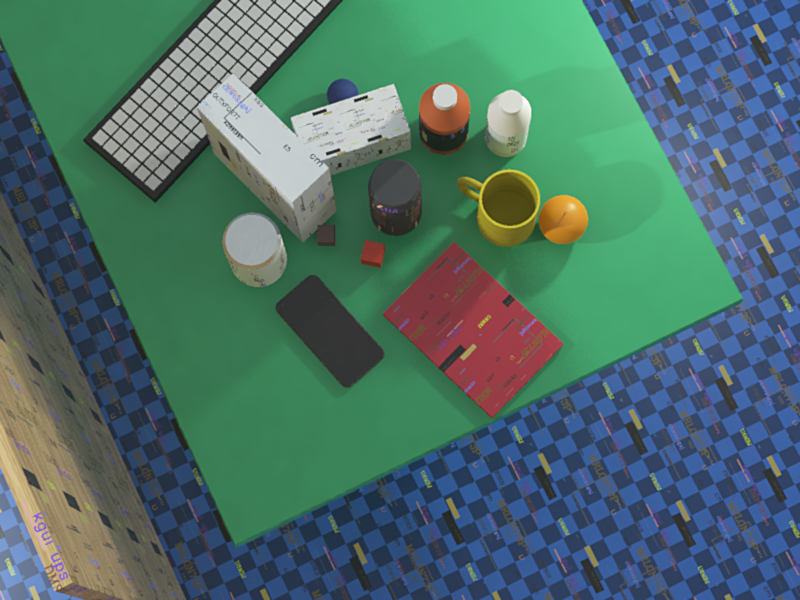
Q1. Estimate the camera's range to the jar at 395,197.
A: 3.5 feet
B: 7.4 feet
A1. B: 7.4 feet

Q2. How far back from the lens is point 359,131?
A: 4.1 feet
B: 7.7 feet
C: 14.4 feet
D: 27.0 feet
A2. B: 7.7 feet

Q3. What's the range from the camera to point 298,117?
A: 30.2 feet
B: 7.7 feet
C: 59.7 feet
D: 15.2 feet
A3. B: 7.7 feet

Q4. What's the straight distance from the can at 255,249 over to the box at 268,157?
A: 0.6 feet
B: 0.4 feet
A4. B: 0.4 feet

Q5. Tell me how far into the scene the box at 268,157 sits, measured from the camera.
A: 0.7 feet
B: 1.6 feet
C: 7.2 feet
D: 3.4 feet
A5. C: 7.2 feet

Q6. How far does the jar at 395,197 sit from the block at 326,235?
A: 0.5 feet
B: 0.9 feet
C: 1.7 feet
A6. A: 0.5 feet

